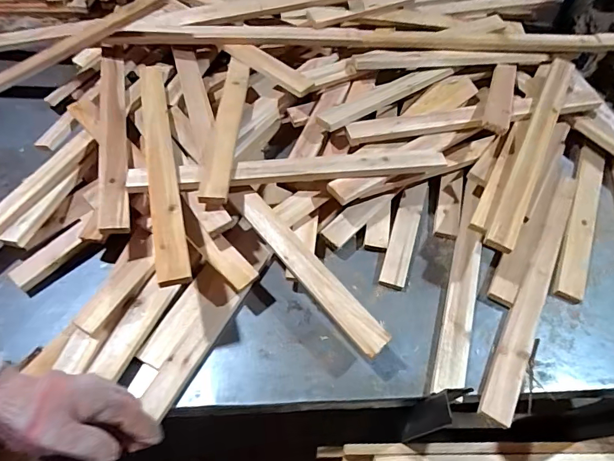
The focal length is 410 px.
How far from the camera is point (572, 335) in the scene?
0.617m

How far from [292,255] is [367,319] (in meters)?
0.140

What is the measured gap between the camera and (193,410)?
1.817ft

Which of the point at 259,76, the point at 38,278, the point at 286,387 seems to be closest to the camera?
the point at 286,387

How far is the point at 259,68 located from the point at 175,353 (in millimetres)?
541

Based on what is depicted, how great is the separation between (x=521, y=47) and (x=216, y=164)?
66.6 centimetres

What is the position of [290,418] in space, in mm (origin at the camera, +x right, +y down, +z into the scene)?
(-45, 510, 1114)

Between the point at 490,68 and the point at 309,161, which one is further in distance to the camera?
the point at 490,68

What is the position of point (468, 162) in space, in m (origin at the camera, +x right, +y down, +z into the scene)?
(0.284, -0.120, 0.723)

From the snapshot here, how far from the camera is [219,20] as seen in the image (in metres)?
0.790

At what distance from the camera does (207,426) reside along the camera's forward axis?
43.79 inches

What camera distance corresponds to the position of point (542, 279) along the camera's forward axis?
2.117ft

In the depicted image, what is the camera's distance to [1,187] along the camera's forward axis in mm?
731

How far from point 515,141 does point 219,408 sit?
2.133ft

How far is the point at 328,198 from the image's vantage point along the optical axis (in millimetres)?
676

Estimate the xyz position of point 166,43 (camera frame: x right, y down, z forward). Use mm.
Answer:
(-268, -357, 784)

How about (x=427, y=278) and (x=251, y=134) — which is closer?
(x=427, y=278)

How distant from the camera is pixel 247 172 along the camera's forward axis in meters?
0.628

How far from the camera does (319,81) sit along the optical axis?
76.5cm

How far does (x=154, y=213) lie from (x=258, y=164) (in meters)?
0.169

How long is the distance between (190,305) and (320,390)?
0.222 metres

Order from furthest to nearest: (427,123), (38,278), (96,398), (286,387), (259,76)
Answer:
(259,76)
(427,123)
(38,278)
(286,387)
(96,398)

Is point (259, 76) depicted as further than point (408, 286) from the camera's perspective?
Yes
